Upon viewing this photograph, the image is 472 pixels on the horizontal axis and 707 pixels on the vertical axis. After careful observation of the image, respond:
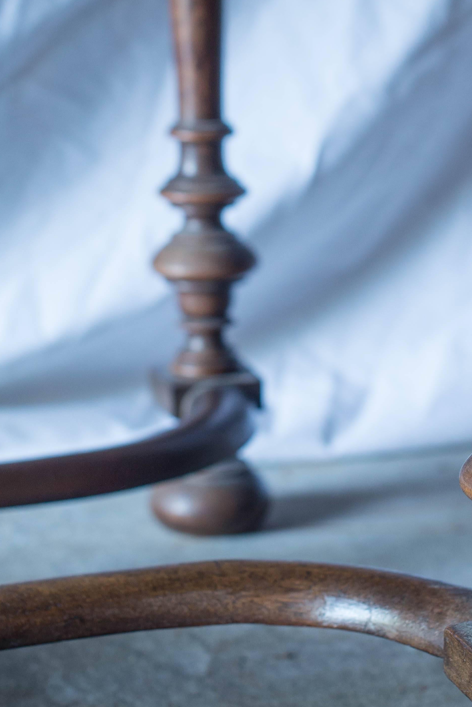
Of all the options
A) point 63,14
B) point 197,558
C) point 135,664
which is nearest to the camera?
point 135,664

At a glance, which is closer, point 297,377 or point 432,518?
point 432,518

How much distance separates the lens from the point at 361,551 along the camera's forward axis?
3.58 feet

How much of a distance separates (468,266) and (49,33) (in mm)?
437

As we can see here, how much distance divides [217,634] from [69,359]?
491 millimetres

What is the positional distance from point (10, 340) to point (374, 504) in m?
0.36

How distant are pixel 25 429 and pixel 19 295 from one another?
12cm

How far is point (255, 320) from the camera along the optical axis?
142 centimetres

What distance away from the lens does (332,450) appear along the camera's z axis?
4.39 ft

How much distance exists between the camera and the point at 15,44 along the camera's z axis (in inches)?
52.9

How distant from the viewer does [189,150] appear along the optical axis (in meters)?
1.10

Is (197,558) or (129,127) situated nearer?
(197,558)

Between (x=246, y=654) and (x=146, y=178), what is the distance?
59cm

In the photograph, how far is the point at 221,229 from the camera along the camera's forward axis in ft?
3.61

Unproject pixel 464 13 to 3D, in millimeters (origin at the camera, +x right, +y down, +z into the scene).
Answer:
(201, -299, 1341)

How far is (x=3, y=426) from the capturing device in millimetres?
1342

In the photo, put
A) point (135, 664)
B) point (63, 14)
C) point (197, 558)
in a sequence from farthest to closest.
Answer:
1. point (63, 14)
2. point (197, 558)
3. point (135, 664)

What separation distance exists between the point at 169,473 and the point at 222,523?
8.1 inches

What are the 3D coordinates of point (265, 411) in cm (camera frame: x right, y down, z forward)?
(2, 5, 129)

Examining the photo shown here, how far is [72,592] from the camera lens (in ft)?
2.47

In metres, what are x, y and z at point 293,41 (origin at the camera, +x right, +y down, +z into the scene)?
(0.05, -0.28, 1.37)

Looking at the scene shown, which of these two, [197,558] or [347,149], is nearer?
[197,558]

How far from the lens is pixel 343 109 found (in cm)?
135
